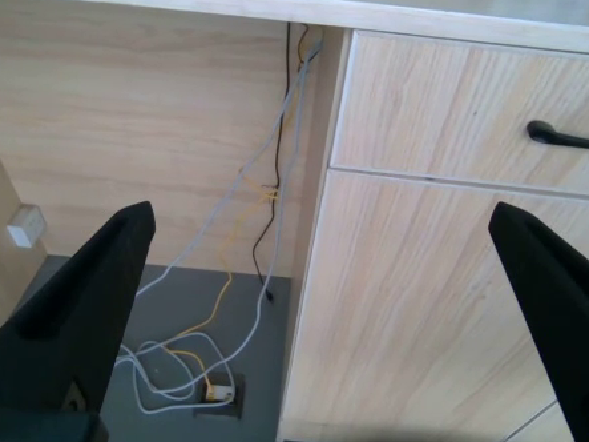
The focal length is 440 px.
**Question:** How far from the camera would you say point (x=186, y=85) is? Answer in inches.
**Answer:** Around 34.3 inches.

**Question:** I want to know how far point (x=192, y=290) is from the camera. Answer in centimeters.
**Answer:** Around 120.1 centimeters.

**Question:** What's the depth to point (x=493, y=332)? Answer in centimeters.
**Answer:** Around 55.9 centimeters.

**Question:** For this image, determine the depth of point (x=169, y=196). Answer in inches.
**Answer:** Around 42.5 inches.

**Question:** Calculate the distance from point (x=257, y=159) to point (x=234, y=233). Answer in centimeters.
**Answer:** Around 25.4 centimeters.

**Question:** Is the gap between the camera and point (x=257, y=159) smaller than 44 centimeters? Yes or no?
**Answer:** No.

